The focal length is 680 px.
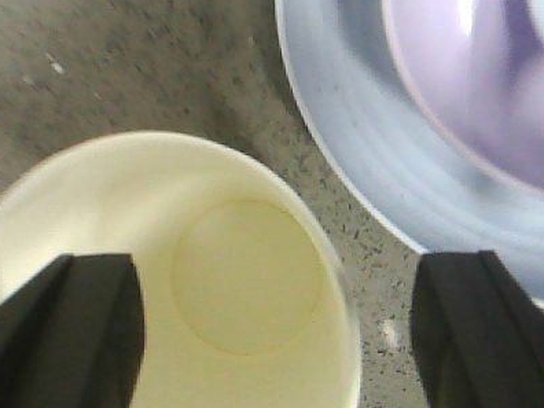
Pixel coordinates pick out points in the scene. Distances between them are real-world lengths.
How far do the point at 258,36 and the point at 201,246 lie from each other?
0.286ft

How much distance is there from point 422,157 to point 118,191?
117 millimetres

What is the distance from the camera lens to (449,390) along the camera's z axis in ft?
0.324

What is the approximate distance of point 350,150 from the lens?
24.4cm

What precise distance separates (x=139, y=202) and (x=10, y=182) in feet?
0.346

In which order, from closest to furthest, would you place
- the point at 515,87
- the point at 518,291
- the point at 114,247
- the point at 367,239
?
the point at 518,291 → the point at 114,247 → the point at 515,87 → the point at 367,239

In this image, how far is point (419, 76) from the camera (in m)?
0.215

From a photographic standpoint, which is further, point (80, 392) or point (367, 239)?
point (367, 239)

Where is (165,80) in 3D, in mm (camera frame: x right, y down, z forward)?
(-44, -51, 275)

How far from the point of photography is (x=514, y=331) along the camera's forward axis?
0.100 meters

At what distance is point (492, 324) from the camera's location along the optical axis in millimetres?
101

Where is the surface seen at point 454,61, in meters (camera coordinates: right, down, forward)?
(0.066, -0.052, 0.244)

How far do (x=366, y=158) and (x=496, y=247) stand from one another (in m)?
0.055

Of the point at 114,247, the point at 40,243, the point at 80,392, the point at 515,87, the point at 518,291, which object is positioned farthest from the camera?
the point at 515,87

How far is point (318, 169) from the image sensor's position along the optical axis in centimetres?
26.8

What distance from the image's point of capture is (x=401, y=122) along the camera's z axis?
0.253 meters

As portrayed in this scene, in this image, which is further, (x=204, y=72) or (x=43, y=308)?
(x=204, y=72)

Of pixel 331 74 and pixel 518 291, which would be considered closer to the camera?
pixel 518 291

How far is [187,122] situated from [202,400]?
0.111 meters

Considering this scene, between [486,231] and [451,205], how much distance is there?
0.050 ft

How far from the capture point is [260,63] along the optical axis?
0.882 feet

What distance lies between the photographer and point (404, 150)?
251mm

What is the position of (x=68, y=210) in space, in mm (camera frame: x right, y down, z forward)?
(-53, 2, 178)
